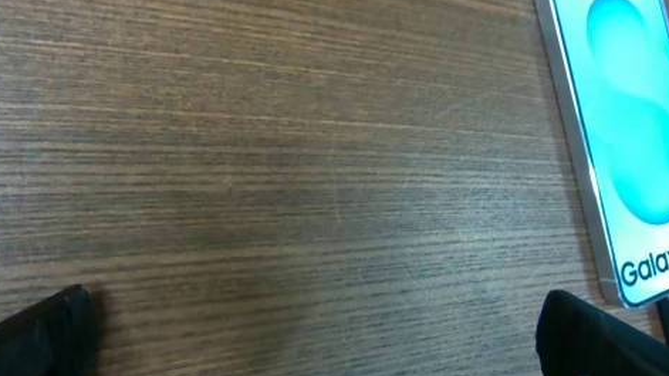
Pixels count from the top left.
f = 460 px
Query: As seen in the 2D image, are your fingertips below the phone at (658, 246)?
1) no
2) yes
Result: 2) yes
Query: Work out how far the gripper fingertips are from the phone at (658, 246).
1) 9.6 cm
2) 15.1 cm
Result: 2) 15.1 cm
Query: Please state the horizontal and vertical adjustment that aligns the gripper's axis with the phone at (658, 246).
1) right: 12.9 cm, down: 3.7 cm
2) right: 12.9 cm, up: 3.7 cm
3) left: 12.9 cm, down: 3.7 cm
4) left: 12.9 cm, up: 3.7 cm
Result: 1) right: 12.9 cm, down: 3.7 cm
